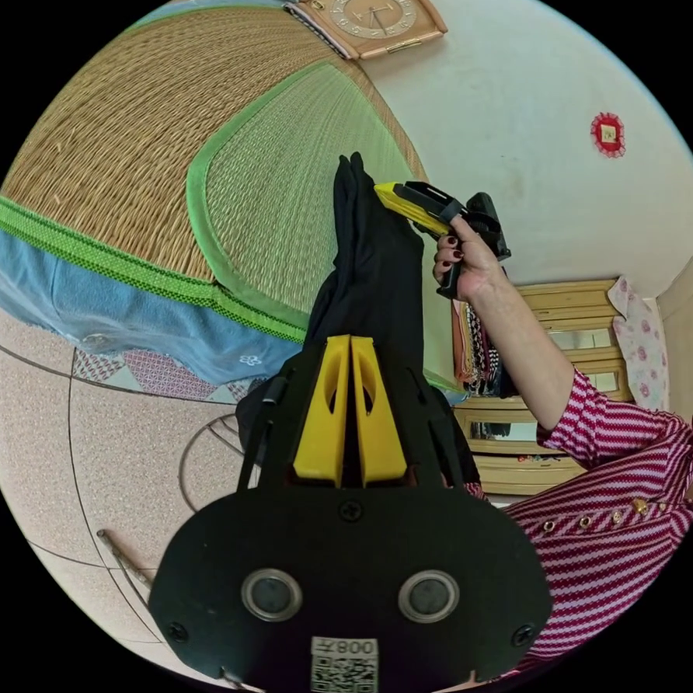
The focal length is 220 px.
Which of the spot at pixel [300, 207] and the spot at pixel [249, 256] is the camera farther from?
Between the spot at pixel [300, 207] and the spot at pixel [249, 256], the object deeper in the scene is the spot at pixel [300, 207].

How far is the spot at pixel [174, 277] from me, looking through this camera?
The camera is separated from the spot at pixel [174, 277] by 10.8 centimeters.

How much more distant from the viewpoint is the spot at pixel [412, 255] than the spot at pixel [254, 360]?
From the camera, the spot at pixel [412, 255] is more distant than the spot at pixel [254, 360] by 21.2 centimeters.

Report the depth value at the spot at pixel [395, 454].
The depth of the spot at pixel [395, 454] is 6.6 centimeters.

